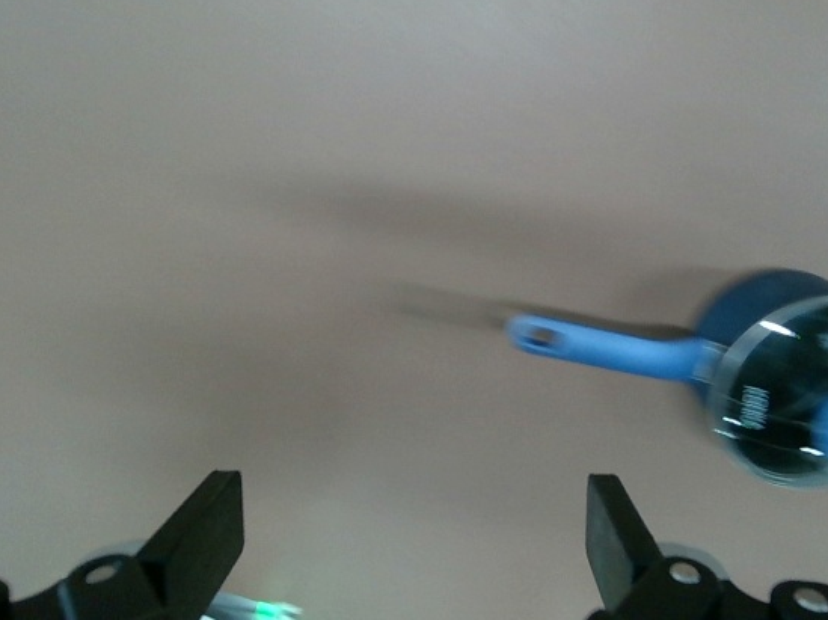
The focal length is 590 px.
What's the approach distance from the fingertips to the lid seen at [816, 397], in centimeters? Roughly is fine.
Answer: 28
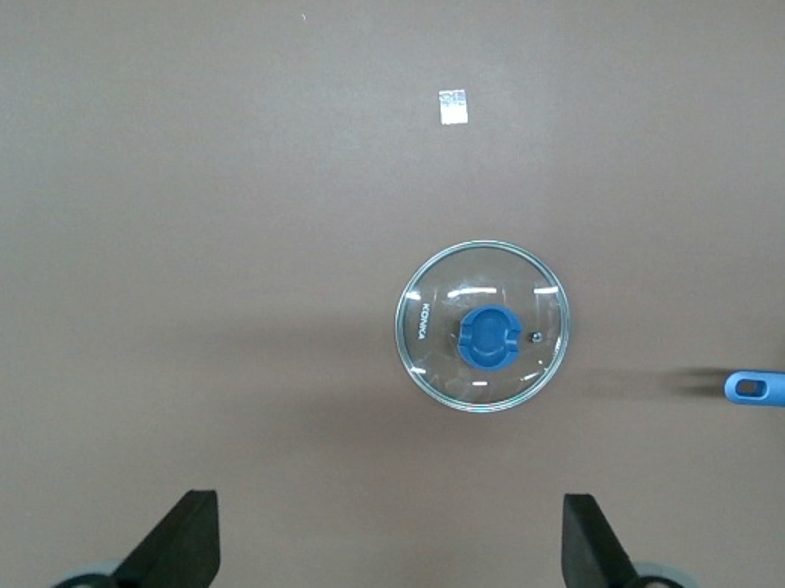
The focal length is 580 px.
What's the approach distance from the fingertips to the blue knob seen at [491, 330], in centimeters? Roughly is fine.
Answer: 37
